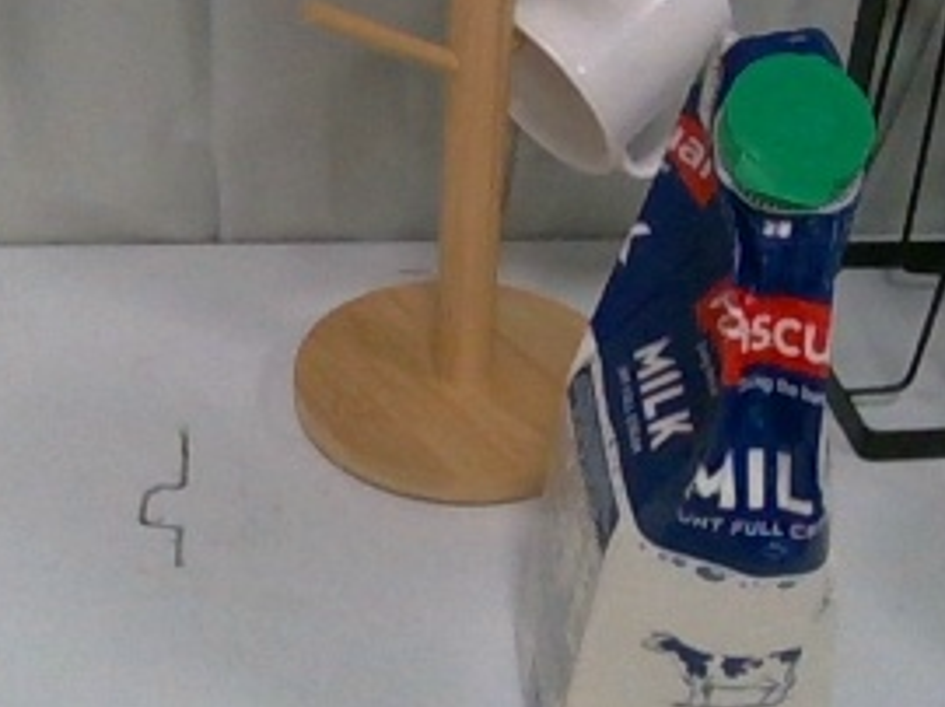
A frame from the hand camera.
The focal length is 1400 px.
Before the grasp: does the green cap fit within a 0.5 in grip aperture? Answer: no
